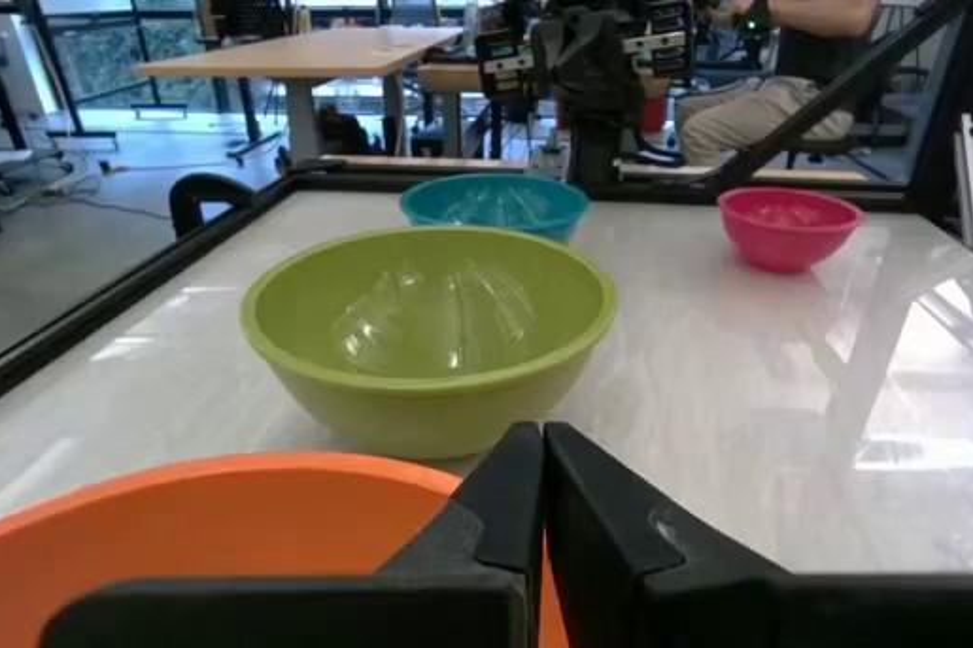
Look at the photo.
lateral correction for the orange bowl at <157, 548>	left
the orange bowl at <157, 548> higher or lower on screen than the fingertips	lower
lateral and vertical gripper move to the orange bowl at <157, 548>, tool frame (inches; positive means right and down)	-4.7, 3.1
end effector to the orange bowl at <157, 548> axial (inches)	2.8
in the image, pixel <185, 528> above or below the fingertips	below
